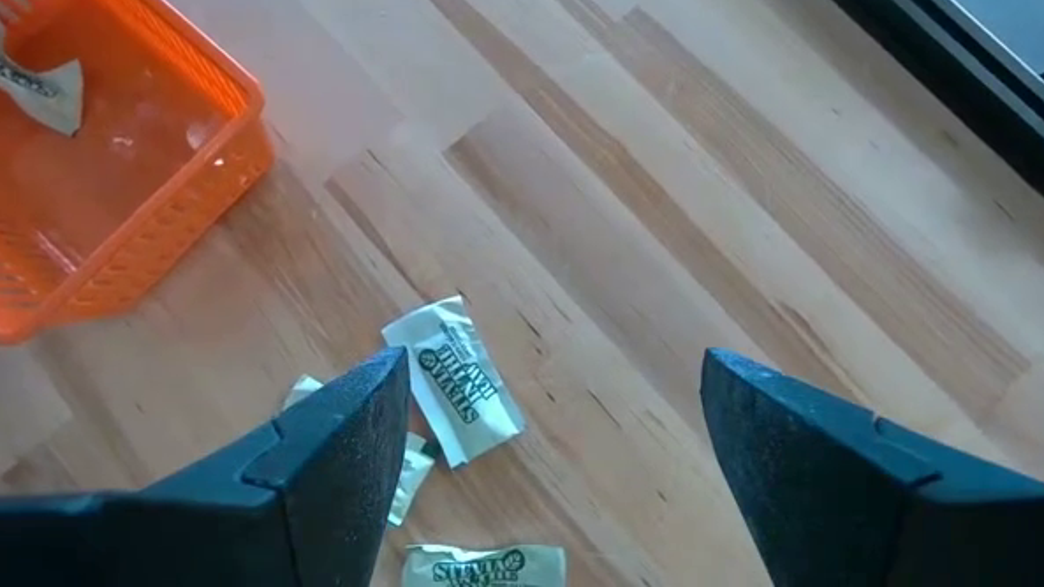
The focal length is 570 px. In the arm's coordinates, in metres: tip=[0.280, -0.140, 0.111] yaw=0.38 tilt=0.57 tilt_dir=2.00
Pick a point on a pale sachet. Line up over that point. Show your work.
Pale sachet: at (462, 395)
Going straight down, the gripper lands at: (543, 382)
Offset right in the picture ≈ -0.031 m
Offset up in the picture ≈ -0.006 m
Picture right, in the arm's axes = (cos(yaw), sin(yaw)) = (cos(0.38), sin(0.38)) = (0.929, 0.371)
Picture up, in the arm's axes = (-sin(yaw), cos(yaw)) = (-0.371, 0.929)
Move = offset right × picture right + offset up × picture up = -0.031 × (0.929, 0.371) + (-0.006) × (-0.371, 0.929) = (-0.027, -0.017) m
Goal = tip + move = (0.280, -0.140) + (-0.027, -0.017) = (0.253, -0.157) m
Distance to move = √((-0.027)² + (-0.017)²) = 0.032 m
Already lined up (within 0.02 m)? 0.032 ≥ 0.02, so no
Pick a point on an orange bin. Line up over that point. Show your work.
Orange bin: at (74, 214)
Going straight down, the gripper lands at: (543, 382)
Offset right in the picture ≈ -0.194 m
Offset up in the picture ≈ 0.067 m
Picture right, in the arm's axes = (cos(yaw), sin(yaw)) = (cos(0.38), sin(0.38)) = (0.929, 0.371)
Picture up, in the arm's axes = (-sin(yaw), cos(yaw)) = (-0.371, 0.929)
Move = offset right × picture right + offset up × picture up = -0.194 × (0.929, 0.371) + 0.067 × (-0.371, 0.929) = (-0.205, -0.010) m
Goal = tip + move = (0.280, -0.140) + (-0.205, -0.010) = (0.075, -0.150) m
Distance to move = √((-0.205)² + (-0.010)²) = 0.205 m
Already lined up (within 0.02 m)? 0.205 ≥ 0.02, so no
